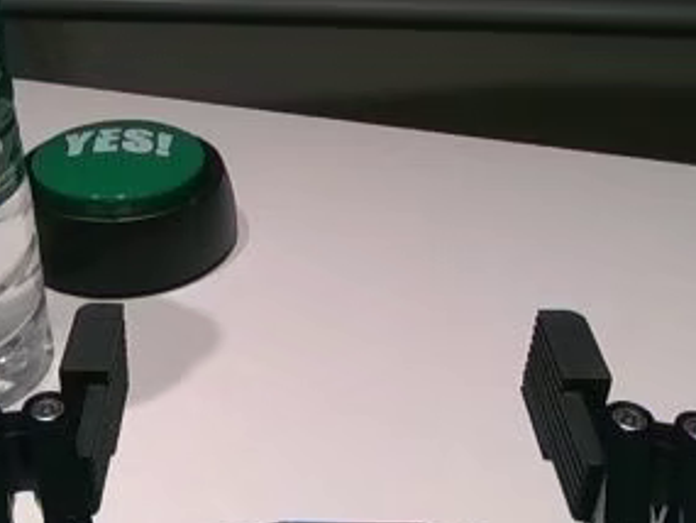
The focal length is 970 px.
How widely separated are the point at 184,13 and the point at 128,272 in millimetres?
427

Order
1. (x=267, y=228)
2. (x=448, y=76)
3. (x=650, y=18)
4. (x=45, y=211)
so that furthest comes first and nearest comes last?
(x=448, y=76)
(x=650, y=18)
(x=267, y=228)
(x=45, y=211)

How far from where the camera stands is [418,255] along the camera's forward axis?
1.228ft

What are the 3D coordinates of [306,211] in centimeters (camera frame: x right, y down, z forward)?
(-1.8, -2.1, 39.7)

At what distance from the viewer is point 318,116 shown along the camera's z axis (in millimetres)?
970

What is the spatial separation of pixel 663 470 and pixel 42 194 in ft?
0.823

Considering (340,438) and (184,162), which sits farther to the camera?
(184,162)

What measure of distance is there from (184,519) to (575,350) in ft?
0.446

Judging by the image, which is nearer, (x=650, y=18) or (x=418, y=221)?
(x=418, y=221)

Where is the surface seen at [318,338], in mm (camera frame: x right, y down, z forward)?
(-11, 26, 327)

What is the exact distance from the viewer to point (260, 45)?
0.934 m

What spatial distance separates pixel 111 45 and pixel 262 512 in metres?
0.776

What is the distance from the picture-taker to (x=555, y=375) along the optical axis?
0.163m

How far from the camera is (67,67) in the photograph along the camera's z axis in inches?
38.24

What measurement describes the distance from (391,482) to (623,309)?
0.123m

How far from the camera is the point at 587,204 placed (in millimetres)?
412

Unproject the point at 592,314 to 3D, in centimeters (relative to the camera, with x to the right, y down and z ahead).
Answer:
(8.5, 1.8, 34.7)

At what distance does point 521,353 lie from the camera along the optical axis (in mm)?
326

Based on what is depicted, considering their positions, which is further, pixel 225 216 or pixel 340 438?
pixel 225 216

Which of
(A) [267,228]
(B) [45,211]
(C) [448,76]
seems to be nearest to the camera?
(B) [45,211]

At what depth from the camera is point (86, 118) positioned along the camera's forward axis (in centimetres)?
45.9

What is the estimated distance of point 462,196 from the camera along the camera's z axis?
412mm

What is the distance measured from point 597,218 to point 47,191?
0.219m
